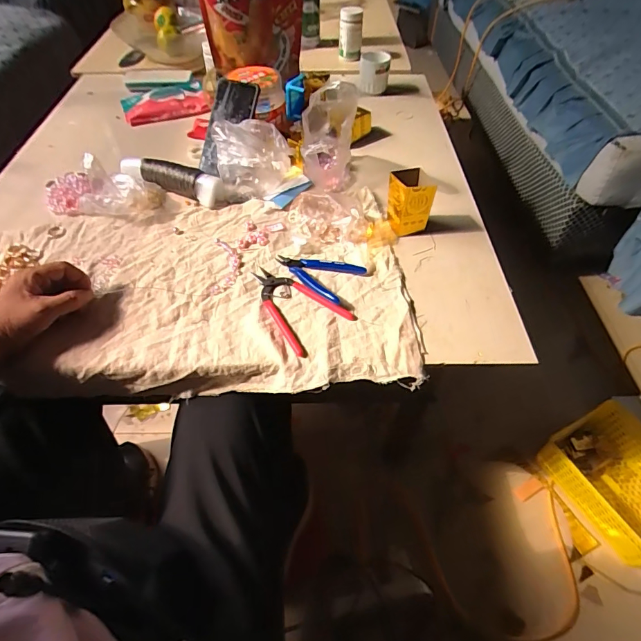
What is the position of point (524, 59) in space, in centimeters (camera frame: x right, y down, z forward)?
(64.2, -82.1, 128.4)

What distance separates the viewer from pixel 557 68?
1157 millimetres

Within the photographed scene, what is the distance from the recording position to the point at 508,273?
141.3 centimetres

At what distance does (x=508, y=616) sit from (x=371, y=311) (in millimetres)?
648

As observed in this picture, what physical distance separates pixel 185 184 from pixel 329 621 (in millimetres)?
764

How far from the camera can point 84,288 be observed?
49.5 centimetres

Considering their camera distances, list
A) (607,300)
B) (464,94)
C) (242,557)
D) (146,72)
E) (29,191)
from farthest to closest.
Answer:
(464,94), (607,300), (146,72), (29,191), (242,557)

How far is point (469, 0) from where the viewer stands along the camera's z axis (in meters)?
1.97

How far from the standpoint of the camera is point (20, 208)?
0.63 m

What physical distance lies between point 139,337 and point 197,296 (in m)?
0.09

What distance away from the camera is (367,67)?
0.87 meters

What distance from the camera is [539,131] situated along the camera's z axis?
116.0cm

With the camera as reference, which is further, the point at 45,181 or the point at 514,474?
the point at 514,474

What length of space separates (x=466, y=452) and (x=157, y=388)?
712 millimetres

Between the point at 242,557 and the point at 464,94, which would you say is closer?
the point at 242,557

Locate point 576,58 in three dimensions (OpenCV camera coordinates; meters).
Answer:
(0.745, -0.763, 1.187)

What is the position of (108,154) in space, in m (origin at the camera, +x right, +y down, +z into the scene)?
(-0.431, -0.337, 0.828)

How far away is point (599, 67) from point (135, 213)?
1.28 m

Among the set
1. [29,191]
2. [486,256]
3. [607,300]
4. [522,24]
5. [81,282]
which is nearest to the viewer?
[81,282]

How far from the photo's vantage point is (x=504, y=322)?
1.685 ft

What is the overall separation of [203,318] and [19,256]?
0.950 feet

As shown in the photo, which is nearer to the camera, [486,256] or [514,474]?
[486,256]

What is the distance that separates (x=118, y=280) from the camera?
0.55 m
